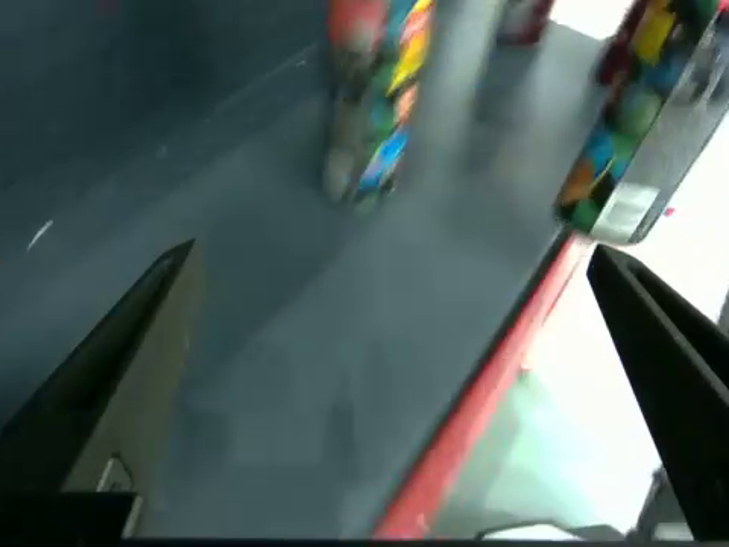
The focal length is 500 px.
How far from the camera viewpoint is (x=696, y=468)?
87mm

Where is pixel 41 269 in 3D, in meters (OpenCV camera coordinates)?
(-0.221, -0.002, 0.338)

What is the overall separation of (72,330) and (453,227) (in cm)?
29.1

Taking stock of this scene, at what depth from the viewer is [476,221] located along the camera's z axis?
1.371ft

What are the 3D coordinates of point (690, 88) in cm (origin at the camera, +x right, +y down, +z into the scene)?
(18.1, -10.2, 27.7)

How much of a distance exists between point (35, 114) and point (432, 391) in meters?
0.290

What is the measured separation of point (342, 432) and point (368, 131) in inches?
8.49

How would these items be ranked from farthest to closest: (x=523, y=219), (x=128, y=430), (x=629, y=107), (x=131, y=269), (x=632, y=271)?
(x=523, y=219) → (x=131, y=269) → (x=629, y=107) → (x=632, y=271) → (x=128, y=430)

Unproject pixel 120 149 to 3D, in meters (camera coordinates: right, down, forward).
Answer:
(-0.170, -0.086, 0.346)

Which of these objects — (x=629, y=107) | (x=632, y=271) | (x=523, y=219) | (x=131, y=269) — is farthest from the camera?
(x=523, y=219)

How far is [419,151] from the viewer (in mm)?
462

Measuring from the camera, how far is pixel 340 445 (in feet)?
0.983

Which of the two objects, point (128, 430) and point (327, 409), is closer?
point (128, 430)

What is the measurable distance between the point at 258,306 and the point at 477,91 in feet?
1.089

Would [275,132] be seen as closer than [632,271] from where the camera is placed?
No

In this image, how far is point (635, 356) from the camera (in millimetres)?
106

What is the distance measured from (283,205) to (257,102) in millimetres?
108

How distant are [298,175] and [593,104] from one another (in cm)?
33.1

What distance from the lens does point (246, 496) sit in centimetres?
27.8

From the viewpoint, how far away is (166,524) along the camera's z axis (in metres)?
0.267

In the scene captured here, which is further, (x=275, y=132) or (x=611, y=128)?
(x=275, y=132)

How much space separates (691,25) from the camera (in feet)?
0.852

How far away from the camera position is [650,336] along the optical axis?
0.101 metres
